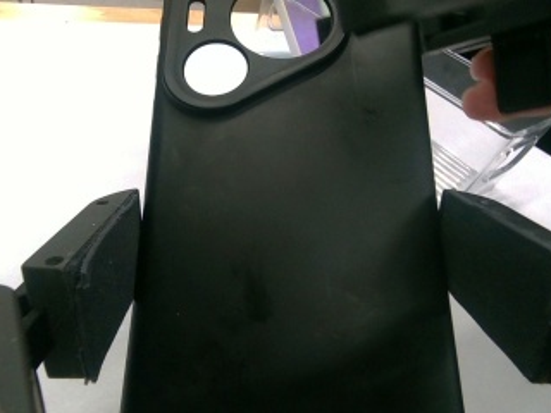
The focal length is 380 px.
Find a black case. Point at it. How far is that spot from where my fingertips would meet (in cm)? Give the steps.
Where the fingertips would meet: at (283, 213), depth ≈ 11.2 cm
Black case: at (291, 310), depth ≈ 8.5 cm
Forward = object depth − fingertip depth = 8.5 − 11.2 = -2.7 cm
Right of the fingertips ≈ 0.0 cm
Down from the fingertips ≈ 2.2 cm
Straight-line distance = √(forward² + right² + down²) = √((-2.7)² + 0.0² + 2.2²) = 3.5 cm
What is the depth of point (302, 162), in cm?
9.3
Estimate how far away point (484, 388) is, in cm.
18.0
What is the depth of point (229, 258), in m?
0.088
